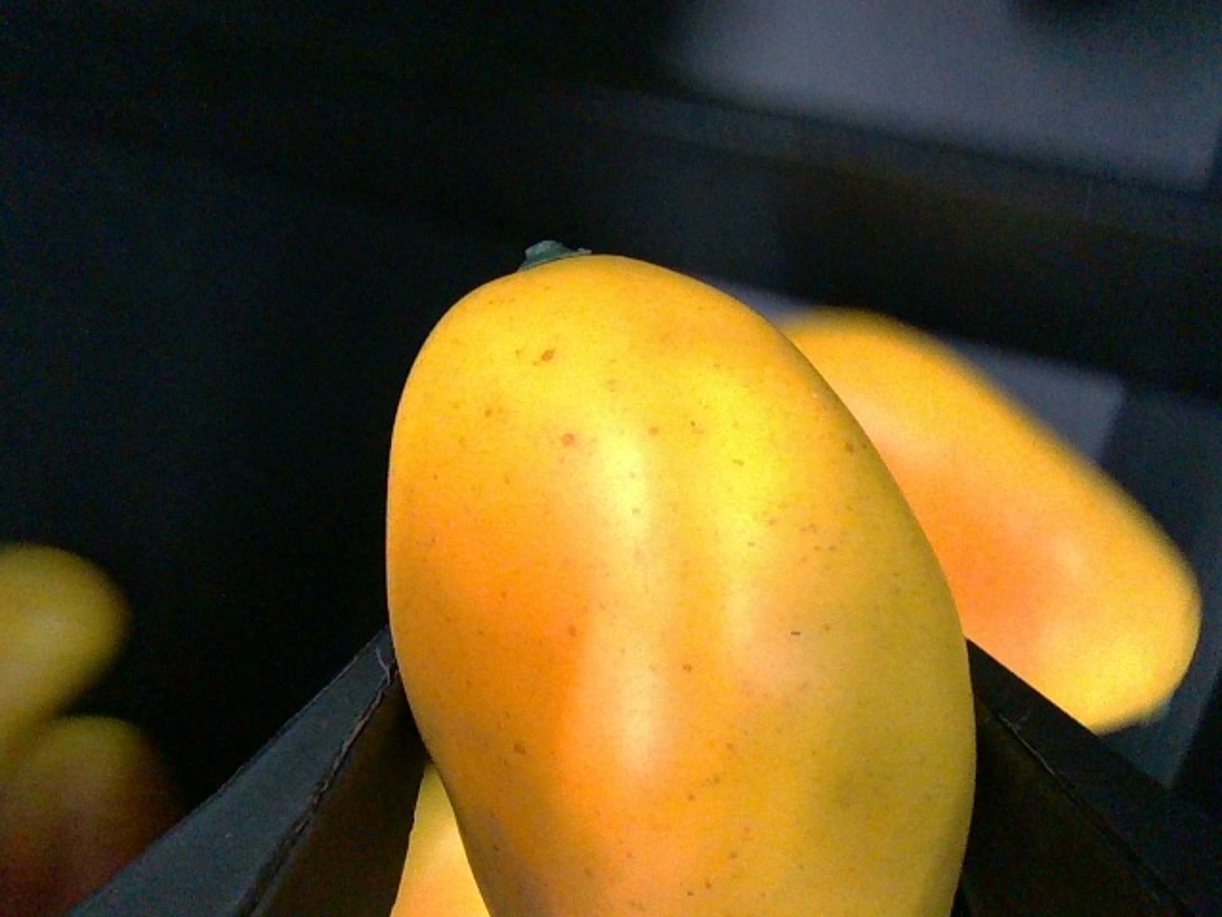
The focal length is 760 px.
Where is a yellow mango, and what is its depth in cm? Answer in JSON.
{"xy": [669, 612], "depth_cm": 6.4}
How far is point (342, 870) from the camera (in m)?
0.069
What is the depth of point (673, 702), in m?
0.063
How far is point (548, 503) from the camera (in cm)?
6.7
